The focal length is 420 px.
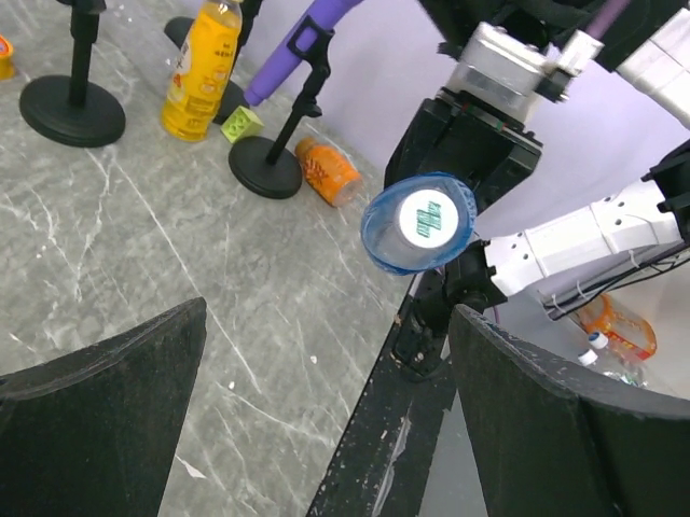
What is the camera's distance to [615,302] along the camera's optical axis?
2.932ft

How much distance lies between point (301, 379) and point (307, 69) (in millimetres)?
574

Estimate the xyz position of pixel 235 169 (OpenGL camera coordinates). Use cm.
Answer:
(-15.3, 13.0, -59.7)

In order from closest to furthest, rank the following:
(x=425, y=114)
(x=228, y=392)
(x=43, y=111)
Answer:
1. (x=425, y=114)
2. (x=228, y=392)
3. (x=43, y=111)

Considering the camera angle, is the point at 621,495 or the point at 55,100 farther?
the point at 55,100

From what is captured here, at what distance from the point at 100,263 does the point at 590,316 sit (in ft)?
2.942

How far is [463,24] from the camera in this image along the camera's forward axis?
0.984 feet

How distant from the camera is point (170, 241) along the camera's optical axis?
1.609 feet

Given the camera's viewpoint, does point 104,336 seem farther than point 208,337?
No

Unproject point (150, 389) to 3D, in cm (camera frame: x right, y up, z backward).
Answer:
(-4.9, -3.3, -10.7)

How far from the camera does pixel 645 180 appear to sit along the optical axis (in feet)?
1.470

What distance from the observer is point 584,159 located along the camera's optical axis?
2.293 feet

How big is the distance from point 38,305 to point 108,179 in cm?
17.4

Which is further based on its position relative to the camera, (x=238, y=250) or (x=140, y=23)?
(x=140, y=23)

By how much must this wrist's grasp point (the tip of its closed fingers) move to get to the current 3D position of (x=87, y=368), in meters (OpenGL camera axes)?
(-0.046, -0.004, 0.064)

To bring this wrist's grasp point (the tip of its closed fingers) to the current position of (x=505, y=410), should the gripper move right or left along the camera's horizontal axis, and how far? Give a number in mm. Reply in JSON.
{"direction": "right", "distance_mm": 43}

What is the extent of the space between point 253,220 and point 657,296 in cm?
84.3

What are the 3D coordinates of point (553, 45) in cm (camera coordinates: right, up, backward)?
(15.2, 15.6, -30.3)

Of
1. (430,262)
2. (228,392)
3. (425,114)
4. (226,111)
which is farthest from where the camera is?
(226,111)

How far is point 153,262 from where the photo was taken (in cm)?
46.6

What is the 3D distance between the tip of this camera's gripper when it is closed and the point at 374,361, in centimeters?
42.1

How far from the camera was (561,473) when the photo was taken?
2.83 inches

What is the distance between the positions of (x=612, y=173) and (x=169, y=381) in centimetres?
78.2

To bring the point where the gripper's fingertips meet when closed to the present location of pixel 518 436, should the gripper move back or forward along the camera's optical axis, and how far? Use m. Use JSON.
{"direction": "back", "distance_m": 0.060}

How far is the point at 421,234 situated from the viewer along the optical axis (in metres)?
0.208

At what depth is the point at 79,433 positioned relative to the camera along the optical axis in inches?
3.10

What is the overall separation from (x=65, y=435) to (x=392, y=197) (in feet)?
0.615
